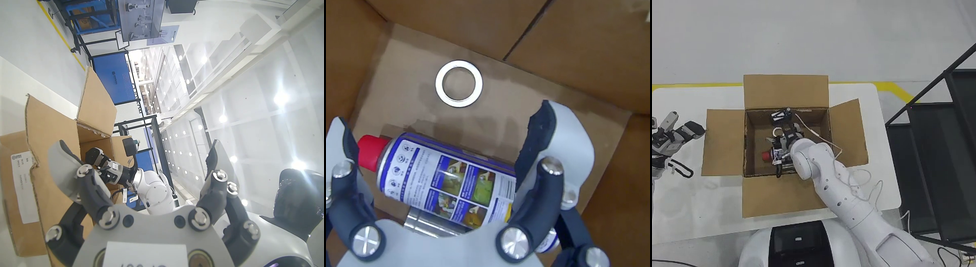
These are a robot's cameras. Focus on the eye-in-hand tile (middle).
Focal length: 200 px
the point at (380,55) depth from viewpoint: 20.0 centimeters
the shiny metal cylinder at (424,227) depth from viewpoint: 18.9 centimeters
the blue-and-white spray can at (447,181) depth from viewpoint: 16.3 centimeters
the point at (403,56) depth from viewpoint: 20.3 centimeters
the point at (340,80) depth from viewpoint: 16.1 centimeters
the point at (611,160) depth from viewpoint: 23.6 centimeters
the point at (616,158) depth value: 23.2 centimeters
